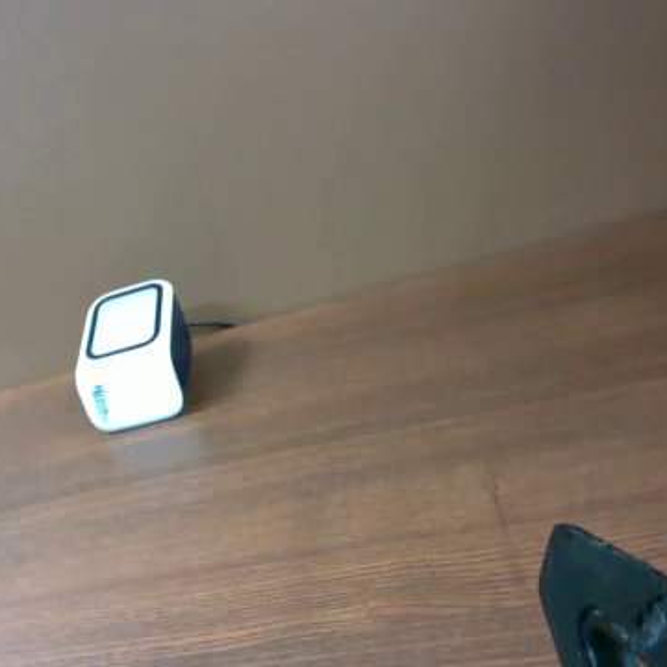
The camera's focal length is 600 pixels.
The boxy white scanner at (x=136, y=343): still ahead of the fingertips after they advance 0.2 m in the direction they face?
yep
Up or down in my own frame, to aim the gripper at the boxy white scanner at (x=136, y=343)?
down
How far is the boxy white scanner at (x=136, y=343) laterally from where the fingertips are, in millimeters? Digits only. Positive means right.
-102
